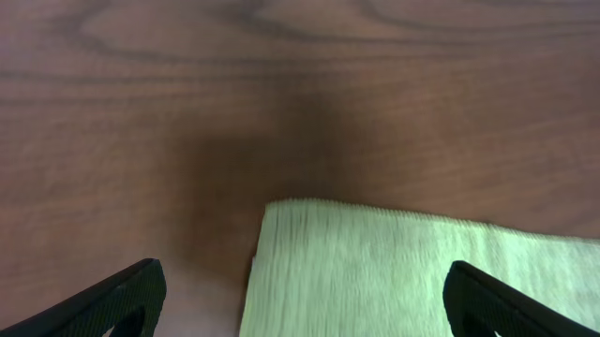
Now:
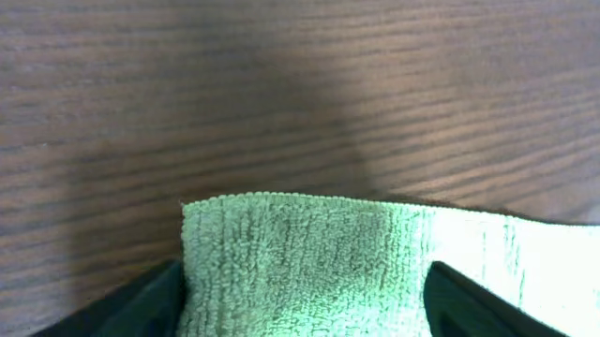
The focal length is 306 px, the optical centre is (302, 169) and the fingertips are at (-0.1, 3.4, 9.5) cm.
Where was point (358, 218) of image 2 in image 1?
[377, 220]
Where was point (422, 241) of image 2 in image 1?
[421, 238]
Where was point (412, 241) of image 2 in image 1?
[414, 239]
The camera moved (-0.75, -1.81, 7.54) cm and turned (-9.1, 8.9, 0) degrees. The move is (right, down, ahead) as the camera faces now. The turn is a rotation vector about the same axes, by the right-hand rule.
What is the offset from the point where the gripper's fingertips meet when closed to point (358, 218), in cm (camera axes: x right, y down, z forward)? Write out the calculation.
In image 1: (377, 220)
Lens distortion: small
Corrected for the turn = (377, 220) rotated by (9.1, -8.9, 0) degrees = (327, 170)
Parallax in y = 170 - 218 = -48 px
Pixels from centre = 170 - 169 = 1 px
Depth = (focal length × move down - pixels from centre × move ahead) / parallax = (306 × (-1.81) - 1 × 7.54) / (-48) = (-553.86 - 7.54) / (-48) = -561.4 / (-48) = 11.7 cm
Right of the camera = (x - centre x) × depth / focal length = (358 - 302) × 11.7 / 306 = 2.1 cm
Down from the camera = (y - centre y) × depth / focal length = (218 - 169) × 11.7 / 306 = 1.9 cm
From the fingertips = (right, down, depth) - fingertips = (2.1, 1.9, 11.7) - (-0.1, 3.4, 9.5) = (2.2, -1.5, 2.2) cm
Is that point where the fingertips would close? no
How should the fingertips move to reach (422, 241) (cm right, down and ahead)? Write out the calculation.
In image 1: (421, 238)
Lens distortion: small
Corrected for the turn = (421, 238) rotated by (9.1, -8.9, 0) degrees = (367, 186)
Parallax in x = 367 - 422 = -55 px
Pixels from centre = 367 - 302 = 65 px
Depth = (focal length × move right - pixels from centre × move ahead) / parallax = (306 × (-0.75) - 65 × 7.54) / (-55) = (-229.5 - 490.1) / (-55) = -719.6 / (-55) = 13.1 cm
Right of the camera = (x - centre x) × depth / focal length = (422 - 302) × 13.1 / 306 = 5.1 cm
Down from the camera = (y - centre y) × depth / focal length = (241 - 169) × 13.1 / 306 = 3.1 cm
From the fingertips = (right, down, depth) - fingertips = (5.1, 3.1, 13.1) - (-0.1, 3.4, 9.5) = (5.2, -0.3, 3.6) cm
Is that point where the fingertips would close? no
